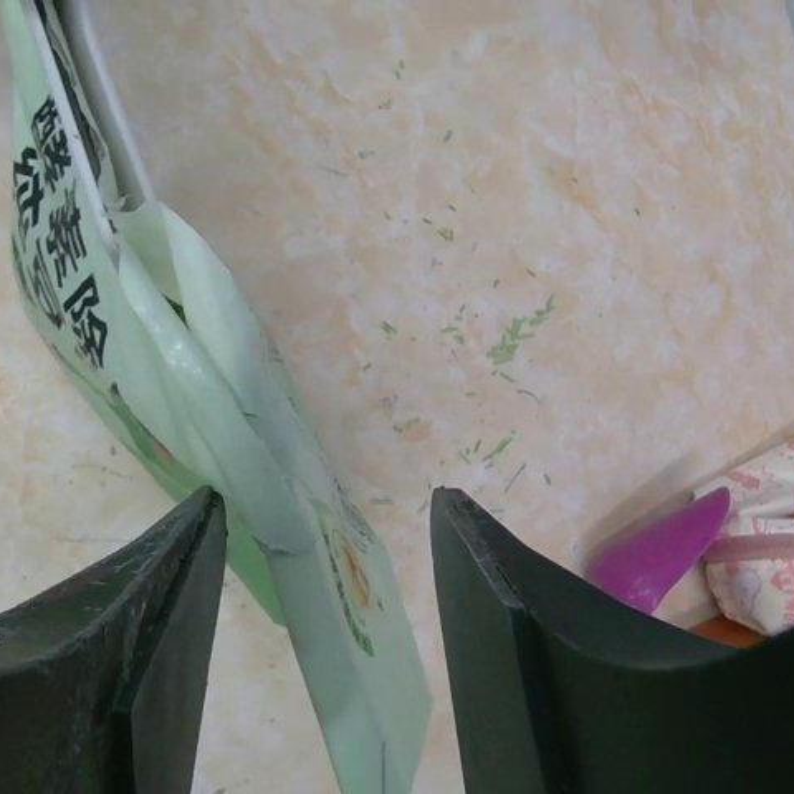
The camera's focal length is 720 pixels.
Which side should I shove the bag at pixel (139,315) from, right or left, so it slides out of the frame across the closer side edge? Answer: right
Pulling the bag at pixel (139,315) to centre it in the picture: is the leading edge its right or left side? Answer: right
